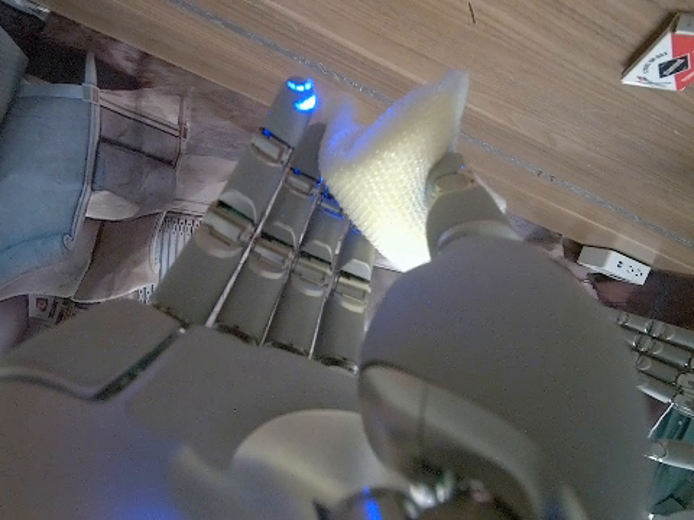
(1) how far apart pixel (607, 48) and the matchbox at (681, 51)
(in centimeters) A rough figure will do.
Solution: 4
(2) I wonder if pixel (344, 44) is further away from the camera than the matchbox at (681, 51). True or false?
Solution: True
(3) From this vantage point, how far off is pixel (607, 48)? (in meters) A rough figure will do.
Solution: 0.26
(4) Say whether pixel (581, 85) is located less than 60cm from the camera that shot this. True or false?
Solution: True
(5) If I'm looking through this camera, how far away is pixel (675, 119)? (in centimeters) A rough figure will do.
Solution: 31
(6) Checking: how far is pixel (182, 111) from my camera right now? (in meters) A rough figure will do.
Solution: 0.59
